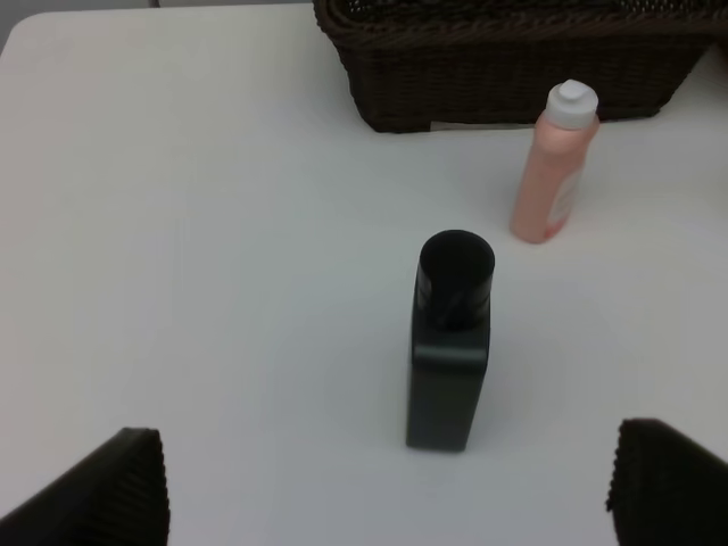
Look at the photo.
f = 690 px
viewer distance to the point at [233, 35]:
24.2in.
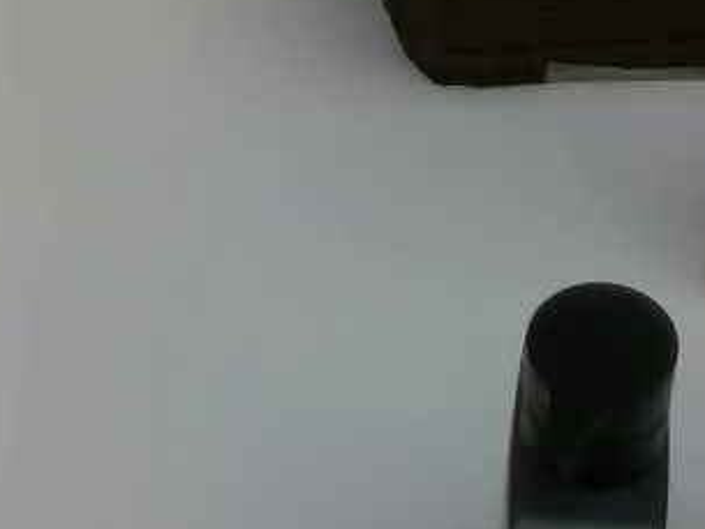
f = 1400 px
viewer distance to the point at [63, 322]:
18.5in.
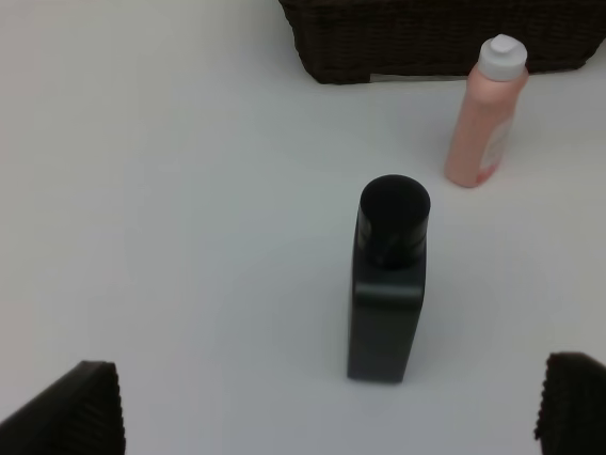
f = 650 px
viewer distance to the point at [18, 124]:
20.0in.
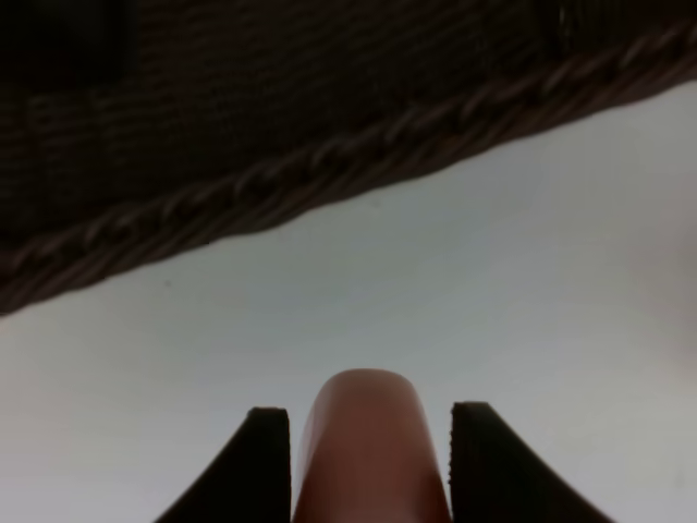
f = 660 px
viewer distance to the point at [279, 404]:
10.3in.
